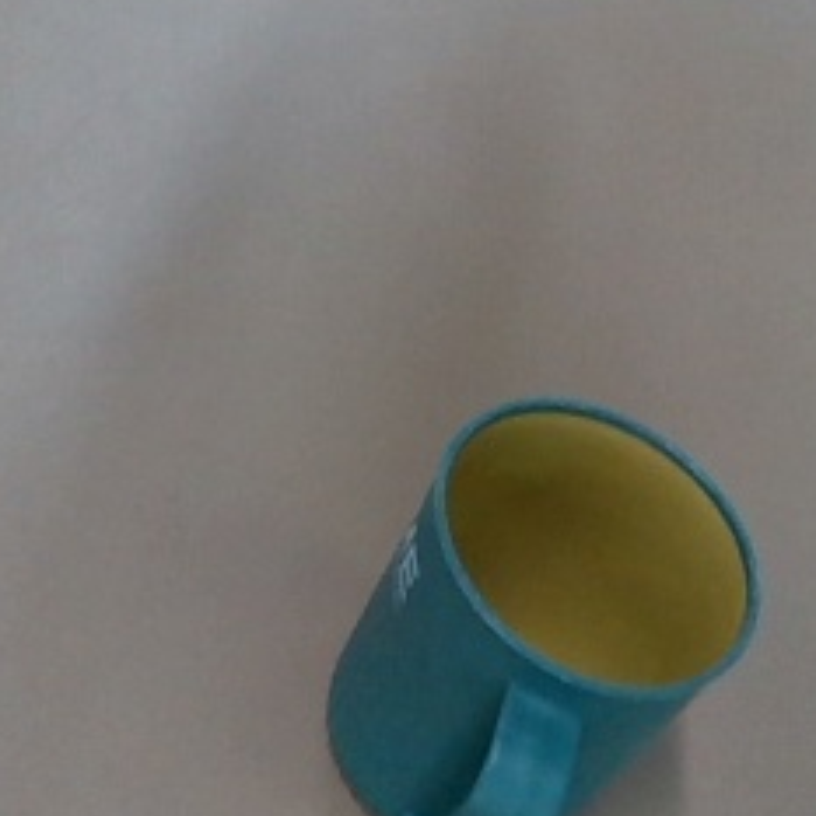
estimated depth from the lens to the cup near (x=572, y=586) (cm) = 35.1
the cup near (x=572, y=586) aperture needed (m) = 0.069
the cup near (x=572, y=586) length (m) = 0.116
